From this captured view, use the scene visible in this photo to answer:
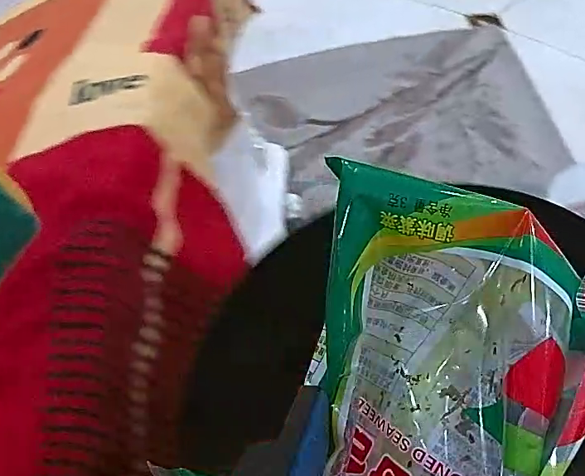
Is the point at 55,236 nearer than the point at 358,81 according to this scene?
Yes

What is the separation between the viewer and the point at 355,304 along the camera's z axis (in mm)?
112

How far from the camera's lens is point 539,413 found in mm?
77

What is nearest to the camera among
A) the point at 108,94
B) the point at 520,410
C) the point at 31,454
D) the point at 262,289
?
the point at 520,410

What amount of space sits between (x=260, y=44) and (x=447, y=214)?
124.7 centimetres

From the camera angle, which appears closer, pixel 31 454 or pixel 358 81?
pixel 31 454

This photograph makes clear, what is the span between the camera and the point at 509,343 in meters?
0.086

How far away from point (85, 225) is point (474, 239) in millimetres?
199

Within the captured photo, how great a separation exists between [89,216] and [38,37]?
309 millimetres

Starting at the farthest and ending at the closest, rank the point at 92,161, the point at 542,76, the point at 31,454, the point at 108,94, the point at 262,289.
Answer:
the point at 542,76
the point at 108,94
the point at 92,161
the point at 262,289
the point at 31,454

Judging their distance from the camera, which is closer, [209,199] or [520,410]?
[520,410]

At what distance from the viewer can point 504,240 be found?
3.88 inches

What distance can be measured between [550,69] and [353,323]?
3.465 ft

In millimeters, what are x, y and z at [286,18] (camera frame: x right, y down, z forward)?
(-40, -593, 1306)

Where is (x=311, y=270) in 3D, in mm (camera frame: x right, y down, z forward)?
(9, 15, 229)

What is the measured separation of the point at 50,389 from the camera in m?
0.190

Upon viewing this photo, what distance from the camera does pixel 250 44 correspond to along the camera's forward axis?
4.130ft

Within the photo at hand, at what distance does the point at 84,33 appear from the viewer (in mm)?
396

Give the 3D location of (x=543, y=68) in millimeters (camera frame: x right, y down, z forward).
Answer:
(515, -373, 949)

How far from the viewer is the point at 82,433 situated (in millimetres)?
182

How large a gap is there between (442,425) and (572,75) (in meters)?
1.072

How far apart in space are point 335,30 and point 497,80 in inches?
17.66

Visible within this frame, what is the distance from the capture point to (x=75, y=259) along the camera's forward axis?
0.229m
